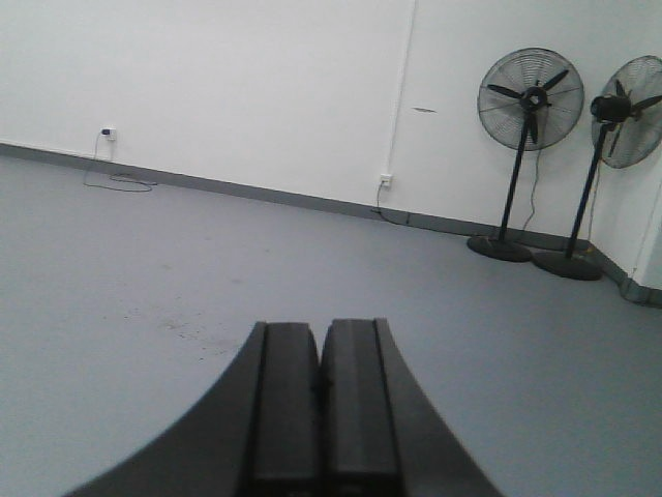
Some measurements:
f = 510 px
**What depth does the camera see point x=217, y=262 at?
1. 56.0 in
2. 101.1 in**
2

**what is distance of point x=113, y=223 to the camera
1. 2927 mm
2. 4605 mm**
1

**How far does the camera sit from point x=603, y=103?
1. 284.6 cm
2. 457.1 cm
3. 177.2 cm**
1

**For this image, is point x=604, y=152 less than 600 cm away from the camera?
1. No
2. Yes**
2

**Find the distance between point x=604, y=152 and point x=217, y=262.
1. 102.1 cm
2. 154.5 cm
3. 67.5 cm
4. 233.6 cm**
4

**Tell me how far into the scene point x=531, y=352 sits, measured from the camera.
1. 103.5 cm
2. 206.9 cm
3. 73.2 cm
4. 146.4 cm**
2

